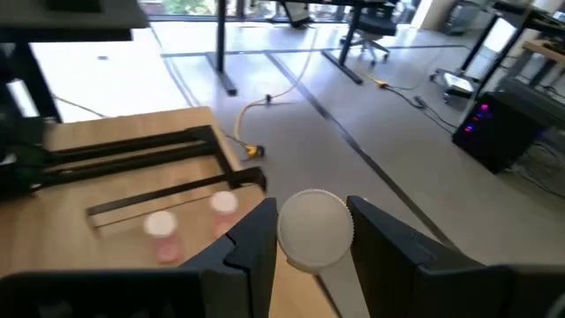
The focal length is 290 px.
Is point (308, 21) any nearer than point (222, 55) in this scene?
No

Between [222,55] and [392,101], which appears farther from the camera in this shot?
[392,101]

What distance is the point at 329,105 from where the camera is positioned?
2.507 meters

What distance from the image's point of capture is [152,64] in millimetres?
2488

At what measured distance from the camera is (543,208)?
2035mm

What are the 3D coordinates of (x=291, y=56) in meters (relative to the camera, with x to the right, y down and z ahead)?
(0.040, -1.104, 3.089)

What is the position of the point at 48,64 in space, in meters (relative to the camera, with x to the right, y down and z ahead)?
(-1.874, -0.743, 2.210)

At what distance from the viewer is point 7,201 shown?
46.5 cm

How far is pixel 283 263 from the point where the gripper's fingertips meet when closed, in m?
0.238

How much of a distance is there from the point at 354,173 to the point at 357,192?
0.170 m

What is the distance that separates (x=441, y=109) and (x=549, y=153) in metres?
0.925

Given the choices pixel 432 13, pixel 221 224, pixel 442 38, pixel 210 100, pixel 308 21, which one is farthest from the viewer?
pixel 442 38

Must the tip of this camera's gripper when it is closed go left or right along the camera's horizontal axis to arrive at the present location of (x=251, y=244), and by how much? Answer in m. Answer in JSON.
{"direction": "left", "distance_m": 0.020}

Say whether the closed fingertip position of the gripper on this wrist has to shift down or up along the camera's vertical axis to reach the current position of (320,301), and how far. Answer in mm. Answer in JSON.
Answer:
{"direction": "down", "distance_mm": 132}

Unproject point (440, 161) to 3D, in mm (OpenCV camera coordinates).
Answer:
(1189, 15, 2217)

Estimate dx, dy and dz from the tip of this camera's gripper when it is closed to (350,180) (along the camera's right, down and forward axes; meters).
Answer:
(0.396, 0.122, 1.773)

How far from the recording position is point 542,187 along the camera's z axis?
7.242 feet

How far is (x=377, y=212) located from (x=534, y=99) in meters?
2.708

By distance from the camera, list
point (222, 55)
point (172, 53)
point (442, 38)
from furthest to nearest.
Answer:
1. point (442, 38)
2. point (172, 53)
3. point (222, 55)

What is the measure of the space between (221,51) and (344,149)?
4.534 feet

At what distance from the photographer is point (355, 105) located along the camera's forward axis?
2587 millimetres

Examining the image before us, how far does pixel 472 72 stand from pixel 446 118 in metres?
1.085

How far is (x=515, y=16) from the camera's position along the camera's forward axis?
93.05 inches

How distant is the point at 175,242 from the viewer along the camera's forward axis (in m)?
0.318

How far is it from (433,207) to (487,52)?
266.2 cm

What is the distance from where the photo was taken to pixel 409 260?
0.061 meters
